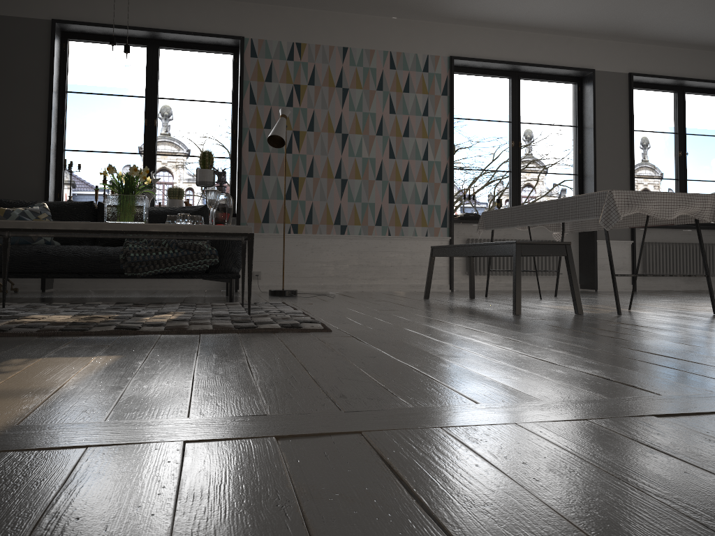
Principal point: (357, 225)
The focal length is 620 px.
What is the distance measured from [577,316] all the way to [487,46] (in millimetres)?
4213

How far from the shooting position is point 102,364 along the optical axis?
1.85 m

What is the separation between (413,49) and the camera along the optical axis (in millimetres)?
6833

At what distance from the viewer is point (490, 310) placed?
13.6 feet

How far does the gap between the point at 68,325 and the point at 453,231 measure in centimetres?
468

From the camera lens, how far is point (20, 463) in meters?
0.95

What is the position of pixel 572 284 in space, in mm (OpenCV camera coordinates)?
(1355, 369, 3887)

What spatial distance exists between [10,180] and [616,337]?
5482 mm

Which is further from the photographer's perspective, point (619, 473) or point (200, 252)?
point (200, 252)

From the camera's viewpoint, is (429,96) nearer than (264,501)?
No

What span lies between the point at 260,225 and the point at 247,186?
0.41 meters

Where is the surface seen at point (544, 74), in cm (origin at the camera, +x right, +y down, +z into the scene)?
(224, -182, 741)

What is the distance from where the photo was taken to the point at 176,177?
36.1 meters

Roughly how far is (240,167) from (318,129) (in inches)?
36.0

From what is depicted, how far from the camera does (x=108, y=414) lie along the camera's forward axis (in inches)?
49.5

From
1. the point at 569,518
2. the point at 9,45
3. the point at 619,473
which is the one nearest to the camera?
the point at 569,518

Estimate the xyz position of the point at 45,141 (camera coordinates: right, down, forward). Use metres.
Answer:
(-2.98, -0.81, 5.91)

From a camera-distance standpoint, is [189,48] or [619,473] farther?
[189,48]

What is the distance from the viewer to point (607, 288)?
722cm

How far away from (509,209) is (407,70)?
7.83ft

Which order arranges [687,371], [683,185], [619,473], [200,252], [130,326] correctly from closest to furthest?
[619,473] < [687,371] < [130,326] < [200,252] < [683,185]

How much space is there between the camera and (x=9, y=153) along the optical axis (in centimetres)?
583

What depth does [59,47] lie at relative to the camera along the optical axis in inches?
241
